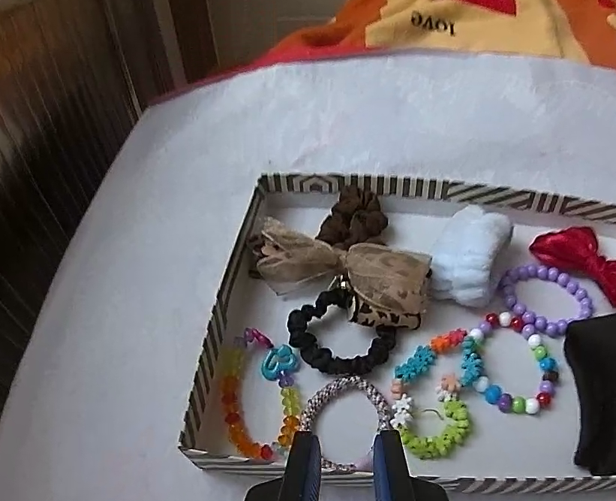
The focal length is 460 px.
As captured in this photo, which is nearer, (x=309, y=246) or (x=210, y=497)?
(x=210, y=497)

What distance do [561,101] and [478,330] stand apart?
0.291m

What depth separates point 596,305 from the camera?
295mm

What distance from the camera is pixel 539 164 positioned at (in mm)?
393

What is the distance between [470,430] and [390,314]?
0.286ft

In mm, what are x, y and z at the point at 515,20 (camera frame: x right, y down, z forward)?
(235, -284, 462)

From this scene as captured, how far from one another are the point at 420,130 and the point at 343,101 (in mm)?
81

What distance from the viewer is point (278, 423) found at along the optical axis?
0.256 meters

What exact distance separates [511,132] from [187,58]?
57.5 centimetres

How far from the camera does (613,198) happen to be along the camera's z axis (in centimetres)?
37.6

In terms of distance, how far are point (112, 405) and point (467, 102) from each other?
406mm

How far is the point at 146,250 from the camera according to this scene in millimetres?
366

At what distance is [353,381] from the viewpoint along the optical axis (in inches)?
10.41

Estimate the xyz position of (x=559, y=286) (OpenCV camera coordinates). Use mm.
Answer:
(188, 22, 310)

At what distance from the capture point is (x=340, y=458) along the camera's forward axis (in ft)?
0.781

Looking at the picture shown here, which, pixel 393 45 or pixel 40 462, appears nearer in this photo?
pixel 40 462

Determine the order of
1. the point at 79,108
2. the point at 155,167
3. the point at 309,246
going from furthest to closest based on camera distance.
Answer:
the point at 79,108 > the point at 155,167 > the point at 309,246

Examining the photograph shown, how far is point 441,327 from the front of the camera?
29.4 centimetres

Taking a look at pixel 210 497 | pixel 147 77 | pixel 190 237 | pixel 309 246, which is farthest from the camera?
pixel 147 77

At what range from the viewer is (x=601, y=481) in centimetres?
18.1

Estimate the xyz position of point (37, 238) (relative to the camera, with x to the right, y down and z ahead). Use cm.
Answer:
(-30.8, -2.5, 46.2)

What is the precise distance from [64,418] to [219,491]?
12.5 cm

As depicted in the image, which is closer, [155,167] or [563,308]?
[563,308]
